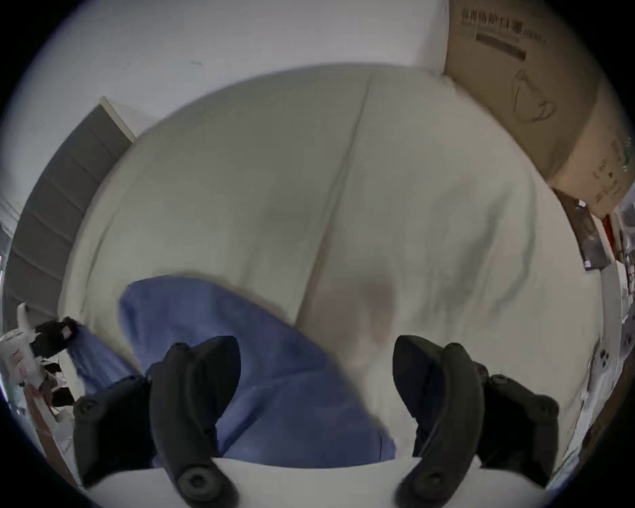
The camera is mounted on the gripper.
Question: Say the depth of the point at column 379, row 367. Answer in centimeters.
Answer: 11.6 cm.

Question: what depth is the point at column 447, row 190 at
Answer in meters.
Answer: 0.167 m.

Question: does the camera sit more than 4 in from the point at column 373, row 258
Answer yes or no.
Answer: Yes.

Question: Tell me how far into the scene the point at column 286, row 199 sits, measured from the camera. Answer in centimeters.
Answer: 18.7 cm.

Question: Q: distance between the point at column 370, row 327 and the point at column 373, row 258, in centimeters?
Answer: 5.4 cm.

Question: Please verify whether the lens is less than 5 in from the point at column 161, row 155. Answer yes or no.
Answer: No.

